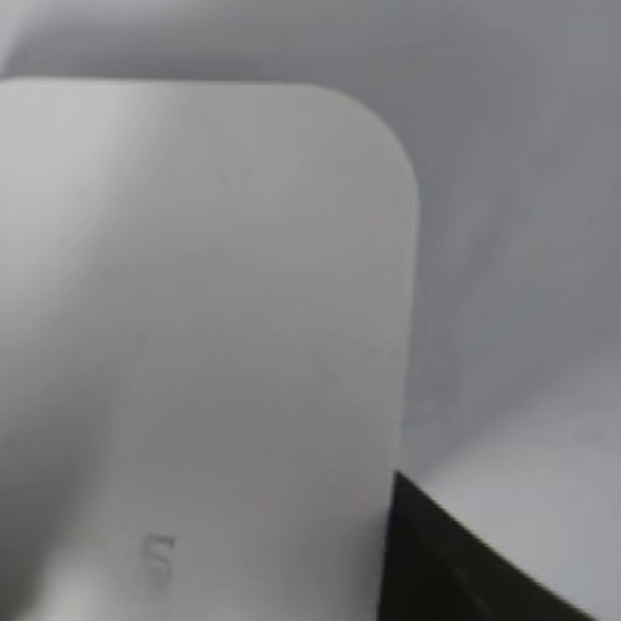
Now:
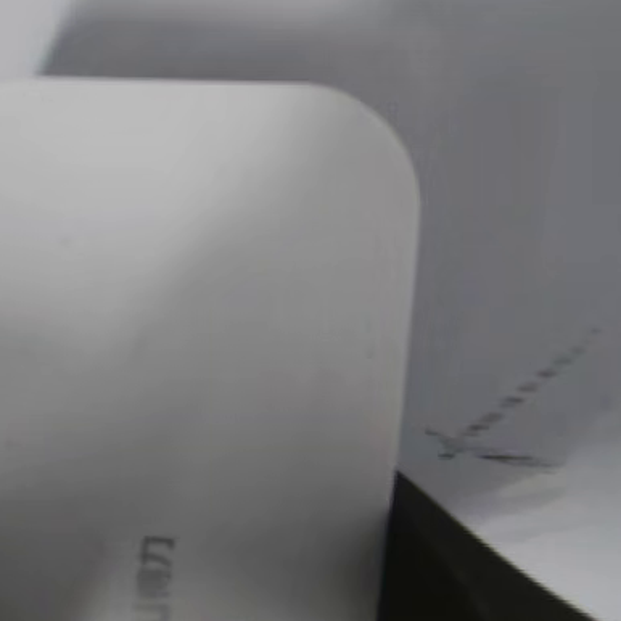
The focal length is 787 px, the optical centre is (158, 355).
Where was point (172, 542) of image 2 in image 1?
moved
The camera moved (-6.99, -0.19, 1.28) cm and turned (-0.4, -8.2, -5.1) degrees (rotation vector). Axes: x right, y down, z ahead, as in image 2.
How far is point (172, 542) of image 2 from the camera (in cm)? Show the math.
In image 1: it moved, so can't triangulate
Depth ≈ 10.0 cm
